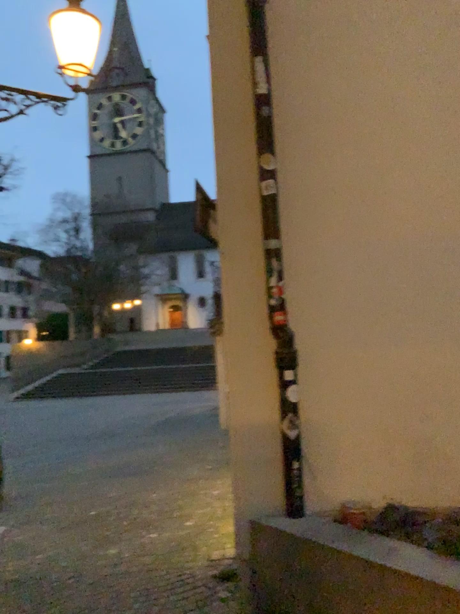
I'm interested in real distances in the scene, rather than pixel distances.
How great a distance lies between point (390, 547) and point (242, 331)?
4.12 ft

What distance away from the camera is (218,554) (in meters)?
3.82

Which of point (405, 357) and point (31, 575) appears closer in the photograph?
point (405, 357)

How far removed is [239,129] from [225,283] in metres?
0.87

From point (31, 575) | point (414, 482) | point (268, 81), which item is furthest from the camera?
point (31, 575)

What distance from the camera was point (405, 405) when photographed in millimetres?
2756

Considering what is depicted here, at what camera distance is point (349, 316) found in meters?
2.82

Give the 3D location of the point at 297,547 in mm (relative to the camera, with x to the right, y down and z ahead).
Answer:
(329, 1189, 2475)

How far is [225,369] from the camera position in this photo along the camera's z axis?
2828mm

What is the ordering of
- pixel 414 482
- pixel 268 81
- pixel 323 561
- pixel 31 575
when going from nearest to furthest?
pixel 323 561 < pixel 414 482 < pixel 268 81 < pixel 31 575

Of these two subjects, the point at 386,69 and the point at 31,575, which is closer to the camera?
the point at 386,69

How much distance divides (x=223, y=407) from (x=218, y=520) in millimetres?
2182

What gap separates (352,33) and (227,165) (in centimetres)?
102

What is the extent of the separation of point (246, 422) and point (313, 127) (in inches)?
66.4

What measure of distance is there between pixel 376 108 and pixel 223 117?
865mm

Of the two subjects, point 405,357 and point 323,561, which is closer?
point 323,561

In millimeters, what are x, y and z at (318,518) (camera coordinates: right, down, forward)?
(468, 1134, 2674)

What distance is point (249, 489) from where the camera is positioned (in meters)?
2.79

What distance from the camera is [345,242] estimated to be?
2.84 metres

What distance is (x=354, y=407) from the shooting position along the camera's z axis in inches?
110

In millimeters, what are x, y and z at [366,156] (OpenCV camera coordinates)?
(766, -803, 2854)

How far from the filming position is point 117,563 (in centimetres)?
389

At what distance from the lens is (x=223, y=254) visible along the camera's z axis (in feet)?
9.53
